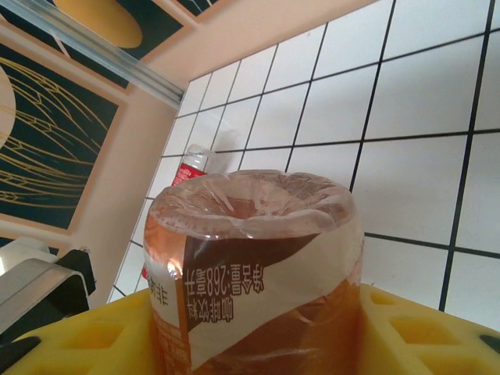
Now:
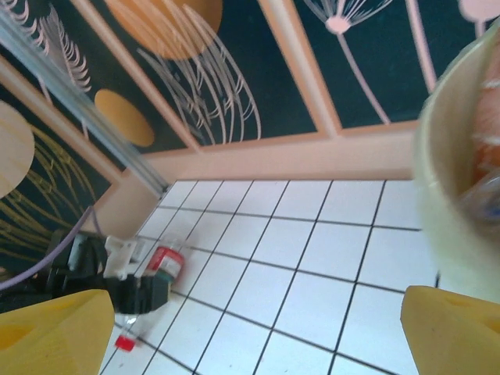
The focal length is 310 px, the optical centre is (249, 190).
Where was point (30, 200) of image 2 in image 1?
[33, 145]
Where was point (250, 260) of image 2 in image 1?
[293, 146]
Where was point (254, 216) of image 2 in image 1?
[288, 88]
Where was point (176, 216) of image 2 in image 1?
[196, 121]
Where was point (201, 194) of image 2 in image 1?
[219, 86]
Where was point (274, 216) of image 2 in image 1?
[314, 78]
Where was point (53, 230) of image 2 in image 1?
[73, 172]
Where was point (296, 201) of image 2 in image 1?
[343, 47]
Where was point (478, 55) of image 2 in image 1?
out of view
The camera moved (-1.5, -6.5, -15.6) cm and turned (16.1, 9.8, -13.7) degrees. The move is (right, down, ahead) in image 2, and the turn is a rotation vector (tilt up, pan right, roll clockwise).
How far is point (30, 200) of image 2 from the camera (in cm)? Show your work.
Same point in image 1: (33, 145)
Lens distortion: small
Corrected for the turn = (33, 145) rotated by (-16.1, -9.8, 13.7) degrees = (-40, 169)
Shift in x = -40 − 30 = -70 px
Pixels from centre = -40 − 249 = -289 px
Depth = (focal length × move right − pixels from centre × move ahead) / shift = (310 × (-1.5) − (-289) × (-15.6)) / (-70) = (-465 − 4508.4) / (-70) = -4973.4 / (-70) = 71.0 cm
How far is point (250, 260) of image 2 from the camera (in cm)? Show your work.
Same point in image 1: (293, 146)
Lens distortion: small
Corrected for the turn = (293, 146) rotated by (-16.1, -9.8, 13.7) degrees = (239, 238)
Shift in y = 238 − 260 = -22 px
Pixels from centre = 238 − 190 = 48 px
Depth = (focal length × move down − pixels from centre × move ahead) / shift = (310 × (-6.5) − 48 × (-15.6)) / (-22) = (-2015 − (-748.8)) / (-22) = -1266.2 / (-22) = 57.6 cm
